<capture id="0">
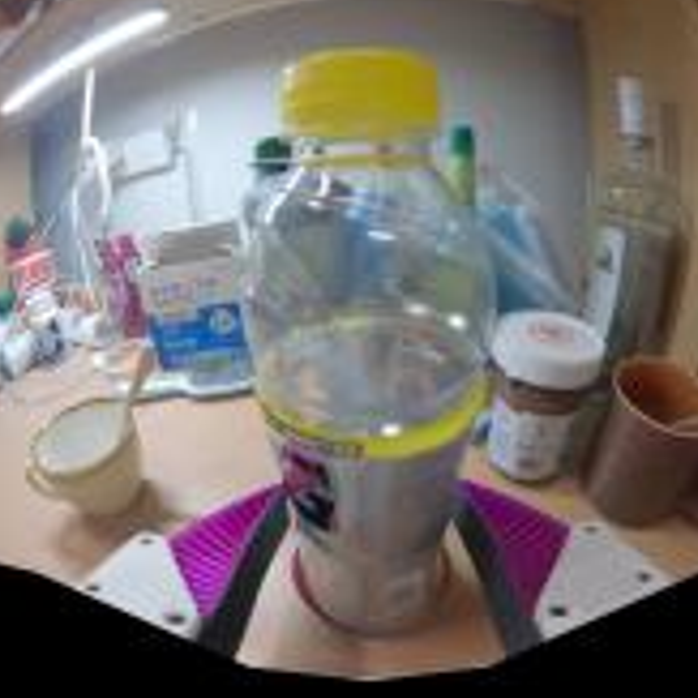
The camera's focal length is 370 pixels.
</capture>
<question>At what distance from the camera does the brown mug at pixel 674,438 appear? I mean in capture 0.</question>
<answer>Around 15.3 centimetres.</answer>
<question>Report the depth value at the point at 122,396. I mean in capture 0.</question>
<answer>Around 35.3 centimetres.</answer>
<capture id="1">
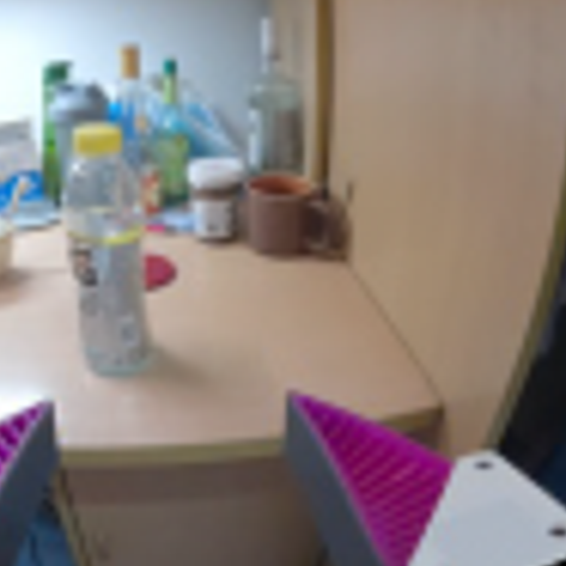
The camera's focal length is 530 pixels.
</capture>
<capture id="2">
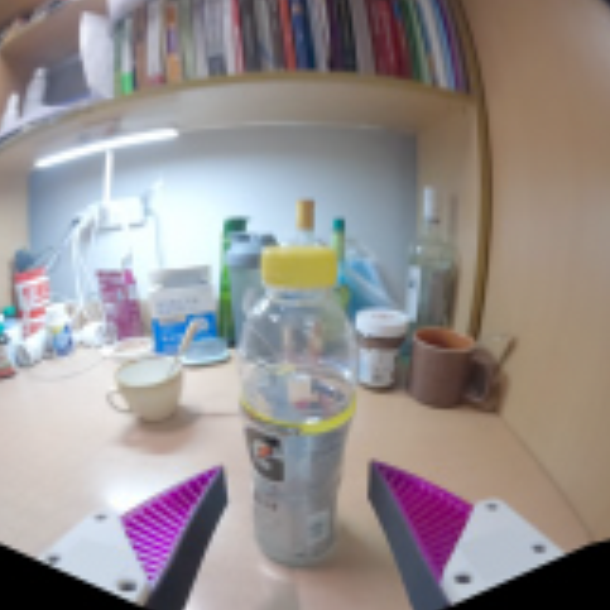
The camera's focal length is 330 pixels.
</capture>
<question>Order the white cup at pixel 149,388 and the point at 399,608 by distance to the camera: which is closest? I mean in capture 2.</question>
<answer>The point at 399,608.</answer>
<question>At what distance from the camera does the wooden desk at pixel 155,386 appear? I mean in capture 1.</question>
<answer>Around 50.1 centimetres.</answer>
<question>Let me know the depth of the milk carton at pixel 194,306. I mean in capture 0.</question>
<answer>Around 40.2 centimetres.</answer>
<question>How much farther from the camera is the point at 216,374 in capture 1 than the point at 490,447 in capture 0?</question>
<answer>25.7 centimetres.</answer>
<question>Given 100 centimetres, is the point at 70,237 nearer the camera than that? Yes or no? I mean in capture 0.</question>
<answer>Yes.</answer>
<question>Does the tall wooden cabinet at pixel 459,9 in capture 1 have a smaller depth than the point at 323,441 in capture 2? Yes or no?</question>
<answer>No.</answer>
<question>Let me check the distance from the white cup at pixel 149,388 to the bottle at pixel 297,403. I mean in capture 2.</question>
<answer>Around 27.3 centimetres.</answer>
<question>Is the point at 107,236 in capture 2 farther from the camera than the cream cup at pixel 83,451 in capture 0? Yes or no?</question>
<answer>Yes.</answer>
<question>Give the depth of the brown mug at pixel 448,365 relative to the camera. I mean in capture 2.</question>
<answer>Around 42.8 centimetres.</answer>
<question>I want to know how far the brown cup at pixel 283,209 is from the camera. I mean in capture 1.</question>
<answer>Around 72.3 centimetres.</answer>
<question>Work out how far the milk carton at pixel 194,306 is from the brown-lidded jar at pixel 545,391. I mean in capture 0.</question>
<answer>Around 36.4 centimetres.</answer>
